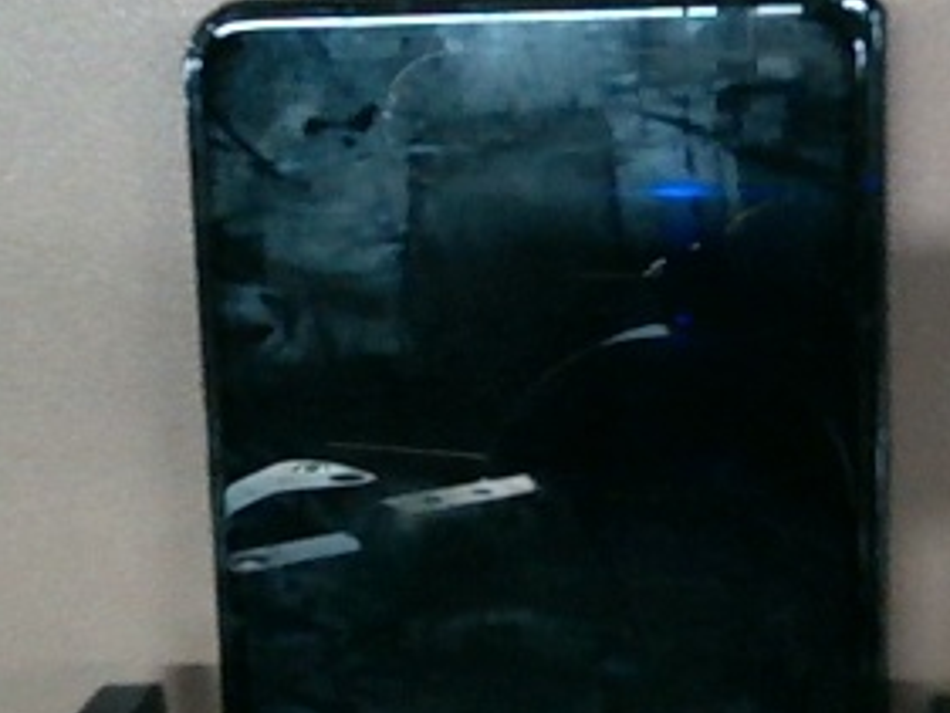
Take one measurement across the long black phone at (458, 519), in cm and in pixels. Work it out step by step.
Physical span: about 7.0 cm
Endpoints: (213, 521), (882, 518)
Apparent span = sqrt((882 - 213)^2 + (521 - 518)^2) = 669 px
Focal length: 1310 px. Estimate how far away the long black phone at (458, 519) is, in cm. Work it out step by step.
Depth = focal length * physical span / apparent span = 1310 * 7.0 / 669 = 13.7 cm
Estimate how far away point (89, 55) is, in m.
0.144
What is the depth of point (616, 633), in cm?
13.6
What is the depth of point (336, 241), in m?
0.134
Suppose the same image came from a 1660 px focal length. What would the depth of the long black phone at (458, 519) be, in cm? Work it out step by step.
Depth = focal length * physical span / apparent span = 1660 * 7.0 / 669 = 17.4 cm
